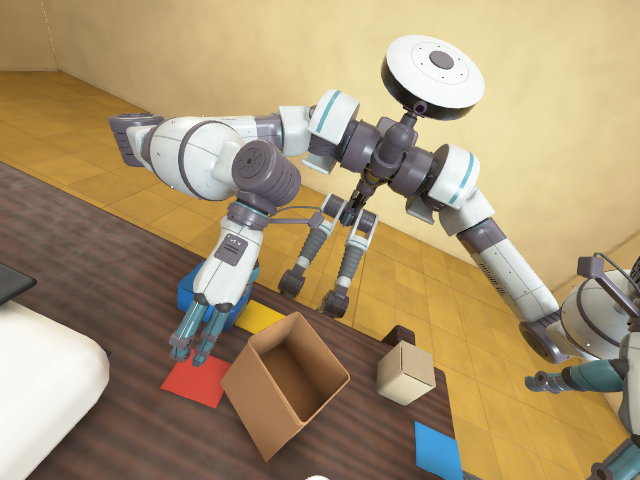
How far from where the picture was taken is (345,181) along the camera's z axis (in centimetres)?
272.3

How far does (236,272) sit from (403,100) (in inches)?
20.05

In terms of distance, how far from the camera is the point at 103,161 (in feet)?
6.476

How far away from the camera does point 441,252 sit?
9.321 feet

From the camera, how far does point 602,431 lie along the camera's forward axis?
5.602ft

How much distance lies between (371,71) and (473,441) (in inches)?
105.23

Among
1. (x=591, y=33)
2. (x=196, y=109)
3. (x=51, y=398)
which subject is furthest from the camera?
(x=196, y=109)

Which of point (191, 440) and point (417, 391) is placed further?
point (417, 391)

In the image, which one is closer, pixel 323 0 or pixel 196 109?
pixel 323 0

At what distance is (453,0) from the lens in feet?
5.914

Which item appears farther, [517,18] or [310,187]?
[310,187]

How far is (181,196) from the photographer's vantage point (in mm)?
1989

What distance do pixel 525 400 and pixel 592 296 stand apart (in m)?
1.854

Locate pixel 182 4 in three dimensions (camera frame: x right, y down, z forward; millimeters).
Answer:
(-1227, -2102, 2237)

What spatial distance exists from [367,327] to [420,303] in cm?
63.2

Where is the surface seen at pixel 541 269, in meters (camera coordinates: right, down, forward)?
(2.376, 0.316, 2.688)

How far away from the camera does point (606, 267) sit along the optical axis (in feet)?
7.746

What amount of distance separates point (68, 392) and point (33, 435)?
4.4 centimetres

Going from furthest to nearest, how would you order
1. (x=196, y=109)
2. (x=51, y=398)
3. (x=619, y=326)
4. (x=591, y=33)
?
(x=196, y=109), (x=591, y=33), (x=619, y=326), (x=51, y=398)

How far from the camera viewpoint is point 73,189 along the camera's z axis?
5.449 feet

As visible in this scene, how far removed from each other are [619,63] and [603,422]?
8.306ft

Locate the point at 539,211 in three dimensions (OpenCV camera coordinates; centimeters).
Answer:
(209.5, -27.2, 239.3)

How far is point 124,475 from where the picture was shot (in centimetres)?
35.7
